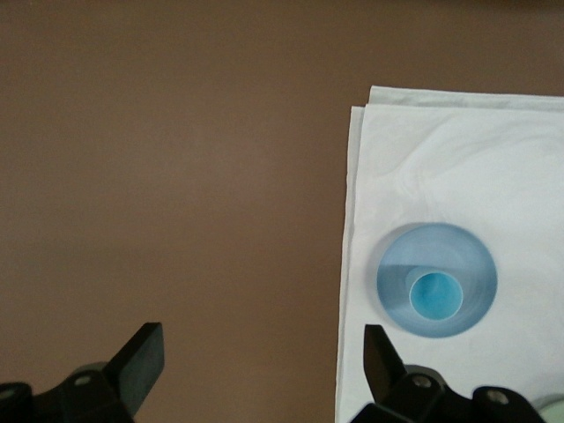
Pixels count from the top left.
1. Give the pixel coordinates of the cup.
(x=434, y=295)
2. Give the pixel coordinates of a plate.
(x=397, y=263)
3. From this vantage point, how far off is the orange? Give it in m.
I can't spot any orange.
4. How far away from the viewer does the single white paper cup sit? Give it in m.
This image doesn't seem to have a single white paper cup in it.
